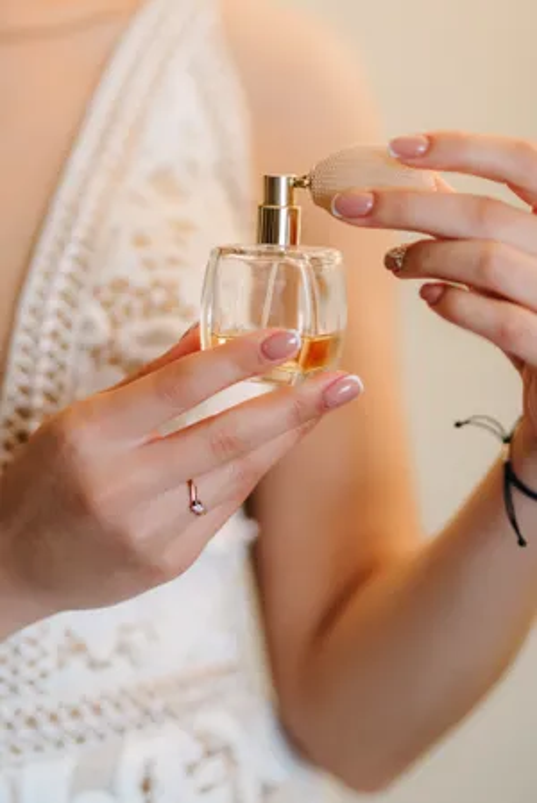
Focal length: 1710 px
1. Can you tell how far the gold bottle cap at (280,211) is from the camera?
Seen from the camera, the gold bottle cap at (280,211) lies at a depth of 56.1 cm.
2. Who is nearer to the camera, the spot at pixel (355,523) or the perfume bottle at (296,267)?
Between the perfume bottle at (296,267) and the spot at pixel (355,523), the nearer to the camera turns out to be the perfume bottle at (296,267).
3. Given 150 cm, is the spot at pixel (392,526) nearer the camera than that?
Yes.
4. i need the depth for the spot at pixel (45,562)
Judging by eye, the spot at pixel (45,562) is 57.0 cm from the camera.
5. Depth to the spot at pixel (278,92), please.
The distance from the camera to the spot at pixel (278,92) is 72.7 cm.
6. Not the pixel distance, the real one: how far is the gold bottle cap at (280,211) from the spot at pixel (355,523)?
Between the gold bottle cap at (280,211) and the spot at pixel (355,523), the distance is 19.0 cm.
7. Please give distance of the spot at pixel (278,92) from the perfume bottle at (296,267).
The Euclidean distance from the spot at pixel (278,92) to the perfume bottle at (296,267) measures 19.4 cm.
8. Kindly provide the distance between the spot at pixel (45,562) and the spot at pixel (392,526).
The distance of the spot at pixel (45,562) from the spot at pixel (392,526) is about 19.7 cm.
